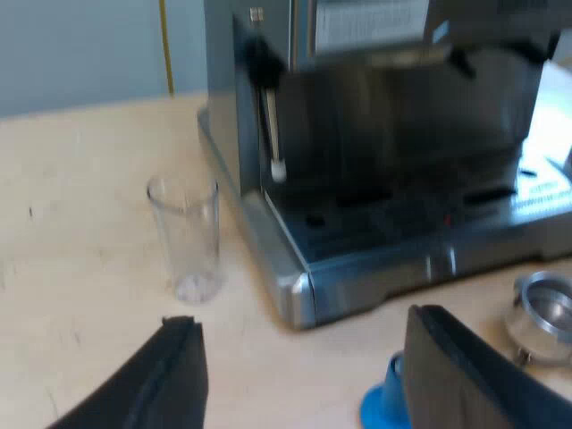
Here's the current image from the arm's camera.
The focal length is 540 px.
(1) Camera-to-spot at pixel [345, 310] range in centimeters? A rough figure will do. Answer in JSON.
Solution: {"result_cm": 44}
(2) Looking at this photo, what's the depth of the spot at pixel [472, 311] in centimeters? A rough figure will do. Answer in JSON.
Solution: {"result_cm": 47}
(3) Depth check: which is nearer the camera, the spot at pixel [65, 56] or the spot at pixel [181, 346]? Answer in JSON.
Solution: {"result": "spot at pixel [181, 346]"}
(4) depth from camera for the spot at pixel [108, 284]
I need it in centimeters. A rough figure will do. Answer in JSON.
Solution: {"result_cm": 48}
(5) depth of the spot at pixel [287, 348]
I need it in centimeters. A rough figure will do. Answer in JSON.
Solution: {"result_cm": 43}
